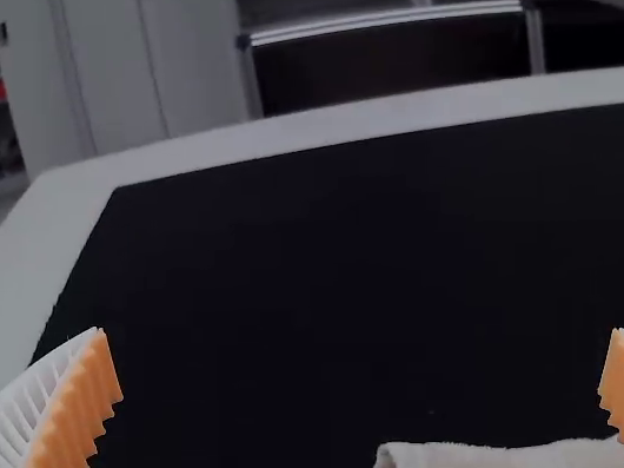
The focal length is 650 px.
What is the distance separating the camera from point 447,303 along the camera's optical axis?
48.8 centimetres

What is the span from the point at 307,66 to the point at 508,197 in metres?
1.05

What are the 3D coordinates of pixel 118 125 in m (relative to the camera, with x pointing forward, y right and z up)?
(3.501, -1.117, 0.616)

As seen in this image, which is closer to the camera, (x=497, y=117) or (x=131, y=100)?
(x=497, y=117)

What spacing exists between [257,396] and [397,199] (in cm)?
31.5

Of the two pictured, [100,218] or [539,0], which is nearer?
[100,218]

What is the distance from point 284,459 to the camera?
1.211 ft

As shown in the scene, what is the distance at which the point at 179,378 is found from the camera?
0.46 m

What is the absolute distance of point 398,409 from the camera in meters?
0.39

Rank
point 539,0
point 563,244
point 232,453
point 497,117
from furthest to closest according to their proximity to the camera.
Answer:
1. point 539,0
2. point 497,117
3. point 563,244
4. point 232,453

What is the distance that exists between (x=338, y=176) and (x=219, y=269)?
22.2 centimetres

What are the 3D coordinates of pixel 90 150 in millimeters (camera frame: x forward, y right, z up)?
(3556, -1312, 488)

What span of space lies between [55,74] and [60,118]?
0.25 metres

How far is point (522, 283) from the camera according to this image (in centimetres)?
49.3

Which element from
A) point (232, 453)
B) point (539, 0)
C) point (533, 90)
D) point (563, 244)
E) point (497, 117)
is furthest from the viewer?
point (539, 0)

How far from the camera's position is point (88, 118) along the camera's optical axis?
3.48m

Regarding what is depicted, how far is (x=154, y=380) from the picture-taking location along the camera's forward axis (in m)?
0.46

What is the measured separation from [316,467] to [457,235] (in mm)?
295

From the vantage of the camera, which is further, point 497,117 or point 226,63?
point 226,63

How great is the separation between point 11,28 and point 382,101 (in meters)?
2.65

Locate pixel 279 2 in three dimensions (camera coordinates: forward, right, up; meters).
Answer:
(3.591, -0.210, 1.352)

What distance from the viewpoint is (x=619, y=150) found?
2.328 feet

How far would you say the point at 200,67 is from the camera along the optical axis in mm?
3359
